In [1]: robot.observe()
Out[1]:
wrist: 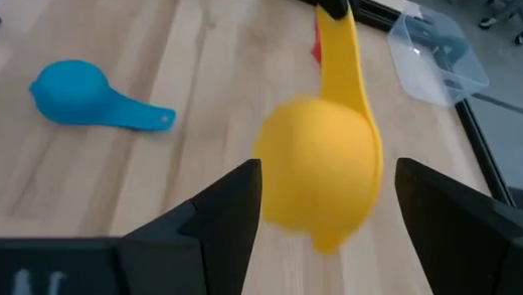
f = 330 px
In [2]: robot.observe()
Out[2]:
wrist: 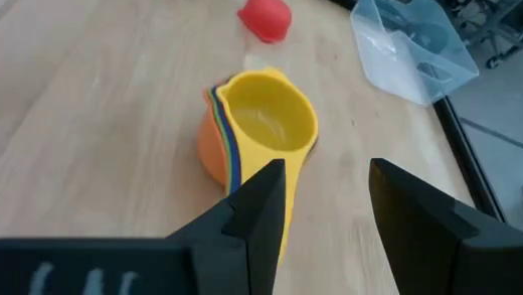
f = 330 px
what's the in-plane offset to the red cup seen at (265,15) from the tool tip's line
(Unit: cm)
Adjust 4.4 centimeters left and 3.2 centimeters up.
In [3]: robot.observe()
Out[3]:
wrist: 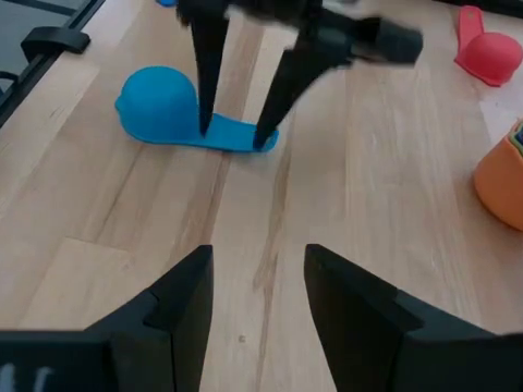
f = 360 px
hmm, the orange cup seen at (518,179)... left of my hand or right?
My answer: right.
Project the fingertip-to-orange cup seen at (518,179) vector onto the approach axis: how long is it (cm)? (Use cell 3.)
13.8 centimeters forward.
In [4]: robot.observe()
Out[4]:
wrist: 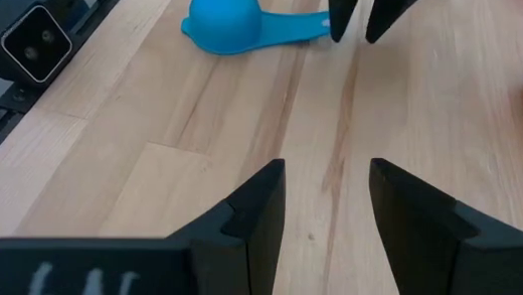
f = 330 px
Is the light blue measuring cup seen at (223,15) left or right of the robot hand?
Going by the photo, left.
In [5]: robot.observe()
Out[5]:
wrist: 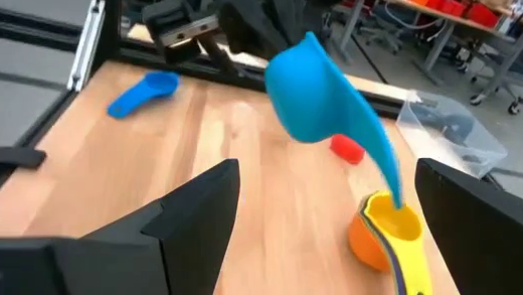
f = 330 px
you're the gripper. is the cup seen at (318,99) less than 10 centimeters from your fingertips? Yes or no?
Yes.
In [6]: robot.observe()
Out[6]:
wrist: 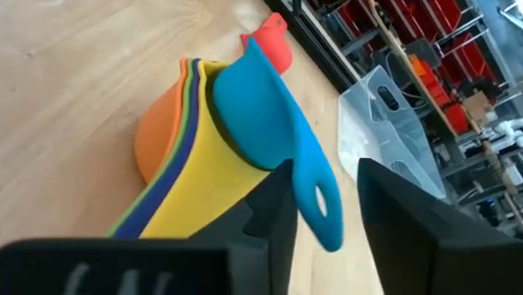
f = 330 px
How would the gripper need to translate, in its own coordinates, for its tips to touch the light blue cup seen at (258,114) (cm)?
2.6 centimeters left, 0.6 centimeters up and 3.8 centimeters forward to reach the light blue cup seen at (258,114).
